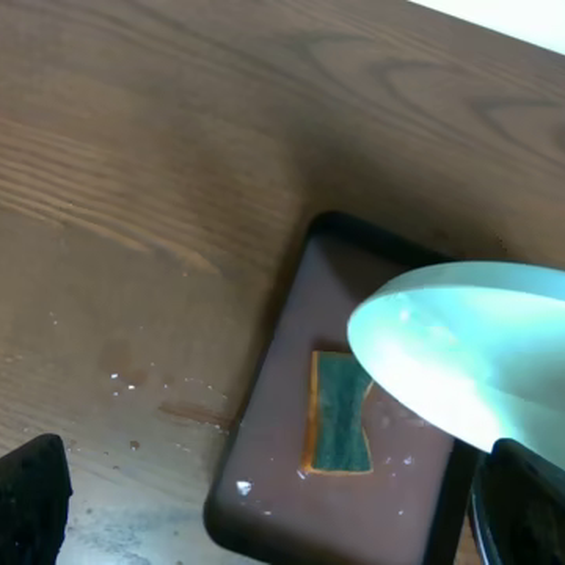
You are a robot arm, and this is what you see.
For the fingers to line up with the pale mint-white plate seen at column 529, row 353, the hand should shift 4.7 inches to the right.
In camera coordinates, the pale mint-white plate seen at column 529, row 353 has a depth of 9.4 inches.
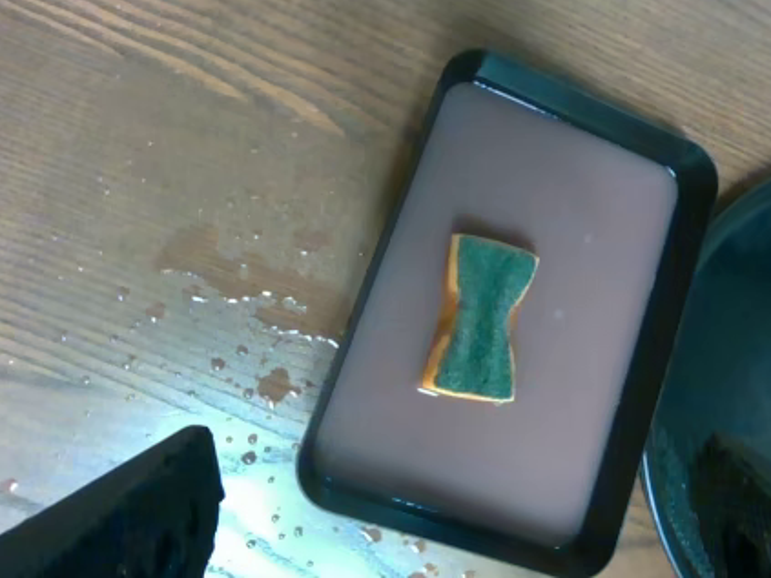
For the fingers to line up with the sponge seen at column 491, row 267, the hand should shift 0.8 inches to the right.
In camera coordinates, the sponge seen at column 491, row 267 has a depth of 13.7 inches.
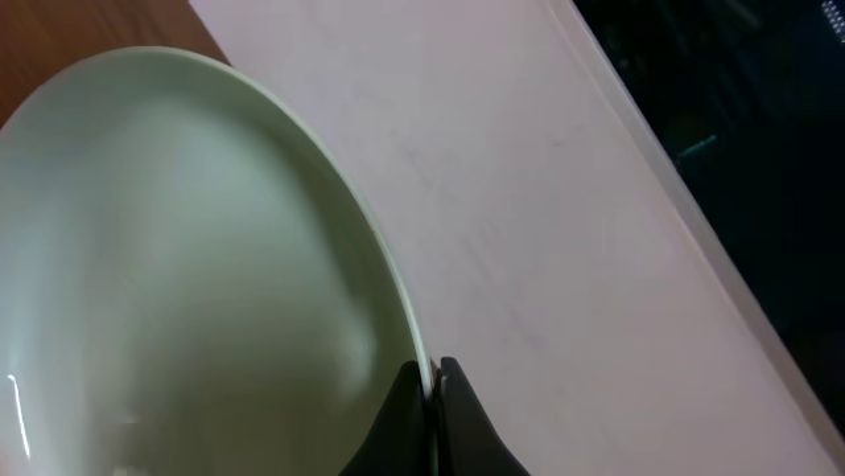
For the fingers to line up with the pale mint-white plate seen at column 209, row 335, the hand should shift 2.4 inches to the left.
In camera coordinates, the pale mint-white plate seen at column 209, row 335 has a depth of 5.0 inches.
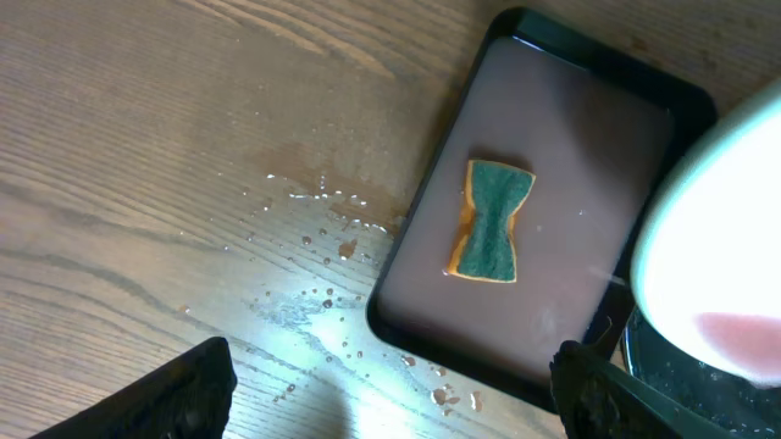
For the fingers to line up with the sponge seen at column 497, row 187, the hand should shift 3.1 inches to the right.
In camera coordinates, the sponge seen at column 497, row 187 has a depth of 12.0 inches.
